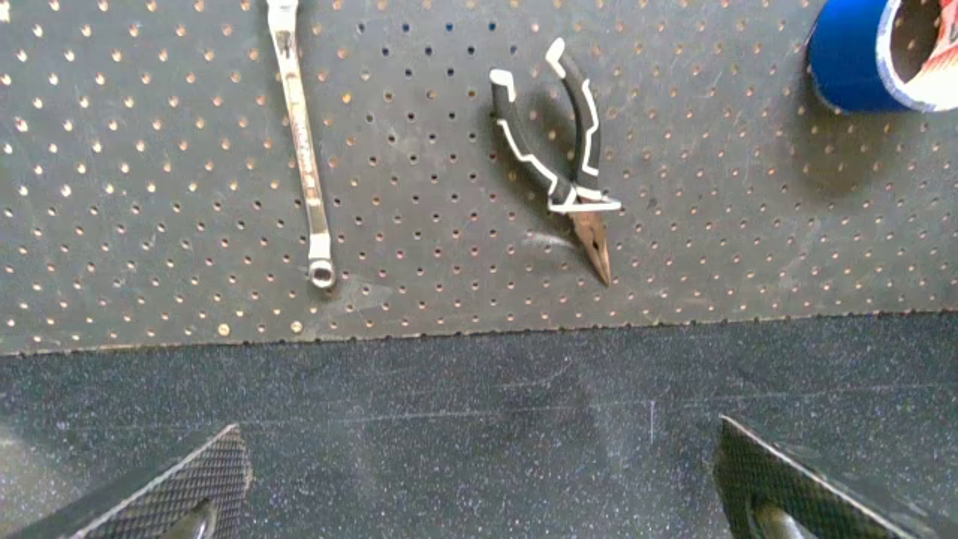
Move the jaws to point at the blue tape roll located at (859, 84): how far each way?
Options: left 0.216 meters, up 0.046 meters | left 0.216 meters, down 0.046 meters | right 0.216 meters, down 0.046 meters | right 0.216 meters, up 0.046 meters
right 0.216 meters, up 0.046 meters
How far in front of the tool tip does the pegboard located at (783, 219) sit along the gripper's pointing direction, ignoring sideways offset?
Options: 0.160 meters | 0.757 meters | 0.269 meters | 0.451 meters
0.269 meters
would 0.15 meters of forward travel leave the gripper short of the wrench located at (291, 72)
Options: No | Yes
Yes
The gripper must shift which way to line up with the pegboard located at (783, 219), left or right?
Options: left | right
right
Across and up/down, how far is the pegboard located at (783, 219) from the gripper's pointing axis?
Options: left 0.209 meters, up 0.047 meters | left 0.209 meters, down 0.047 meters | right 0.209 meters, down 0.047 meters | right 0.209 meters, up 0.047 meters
right 0.209 meters, down 0.047 meters
